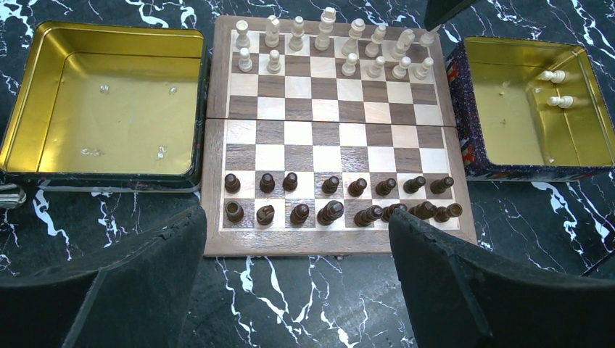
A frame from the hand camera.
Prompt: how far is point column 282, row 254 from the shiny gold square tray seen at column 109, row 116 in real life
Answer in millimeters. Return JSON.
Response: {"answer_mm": 248}

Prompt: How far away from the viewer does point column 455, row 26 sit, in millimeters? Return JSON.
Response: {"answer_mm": 452}

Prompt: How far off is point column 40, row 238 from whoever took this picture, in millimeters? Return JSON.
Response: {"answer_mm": 307}

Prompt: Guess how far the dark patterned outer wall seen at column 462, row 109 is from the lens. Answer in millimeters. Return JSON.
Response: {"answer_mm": 369}

